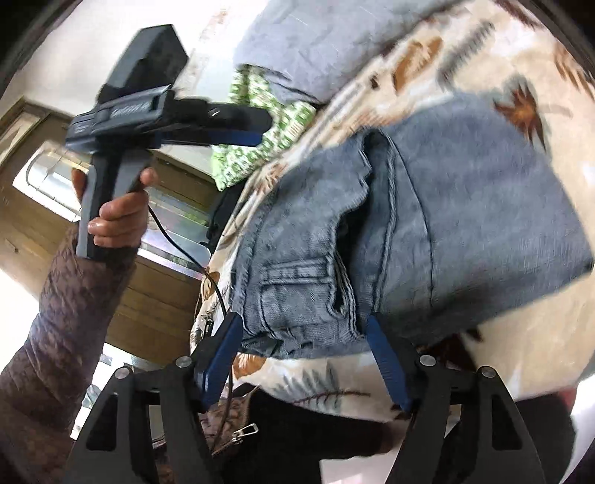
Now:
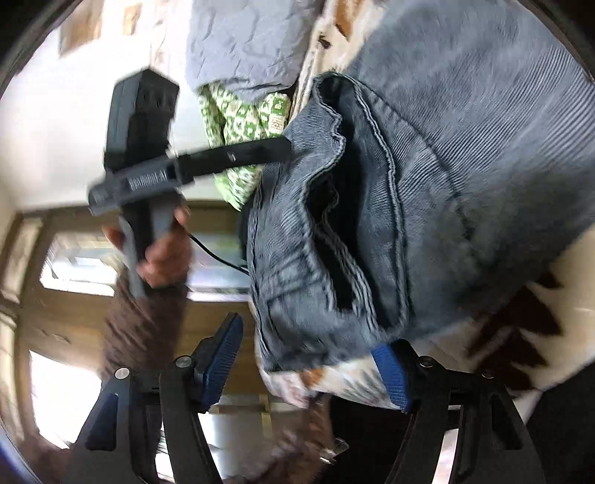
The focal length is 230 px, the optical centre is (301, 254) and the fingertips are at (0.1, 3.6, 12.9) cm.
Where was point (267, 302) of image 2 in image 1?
[263, 286]
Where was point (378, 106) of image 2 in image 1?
[400, 172]
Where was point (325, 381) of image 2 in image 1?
[260, 372]
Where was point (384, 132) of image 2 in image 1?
[397, 195]
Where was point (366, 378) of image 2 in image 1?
[305, 377]
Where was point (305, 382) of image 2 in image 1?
[237, 371]
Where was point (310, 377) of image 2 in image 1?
[244, 367]
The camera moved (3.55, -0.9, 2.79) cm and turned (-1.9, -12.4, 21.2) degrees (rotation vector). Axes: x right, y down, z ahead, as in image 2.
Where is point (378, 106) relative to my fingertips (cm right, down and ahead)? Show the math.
In image 1: (400, 172)
Lens distortion: too large to triangulate
Depth: about 11.2 cm
Right of the camera: about 4.6 cm
Down from the camera: about -9.0 cm
Offset = (right, down, depth) - fingertips = (4.6, -9.0, 11.2) - (0.1, 3.6, 12.9) = (4.5, -12.6, -1.7) cm
Between the fingers? no
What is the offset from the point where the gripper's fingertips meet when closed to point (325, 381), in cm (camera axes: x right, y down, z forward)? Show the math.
In image 1: (260, 372)
Lens distortion: too large to triangulate
Depth: about 26.2 cm
Right of the camera: about 3.1 cm
Down from the camera: about 16.2 cm
Offset = (right, down, depth) - fingertips = (3.1, 16.2, 26.2) - (0.1, 3.6, 12.9) = (3.0, 12.6, 13.3) cm
Between the fingers? no
